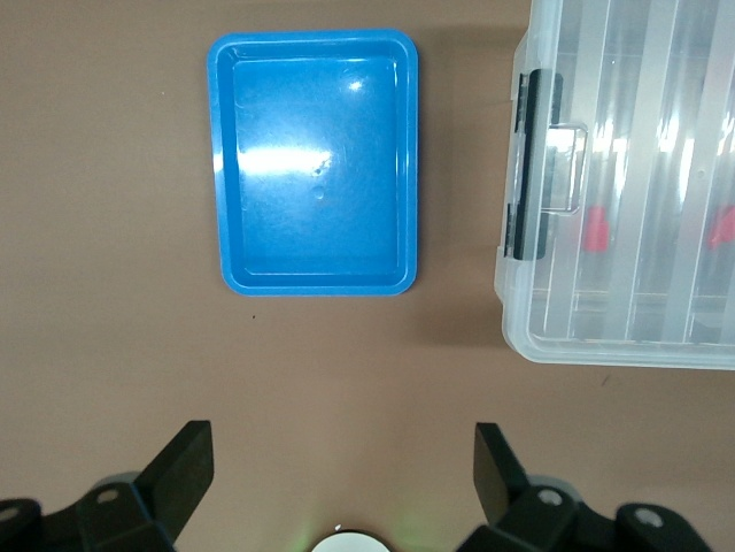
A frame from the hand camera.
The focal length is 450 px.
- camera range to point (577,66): 56.5 cm
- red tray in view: No
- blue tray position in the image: (317,285)
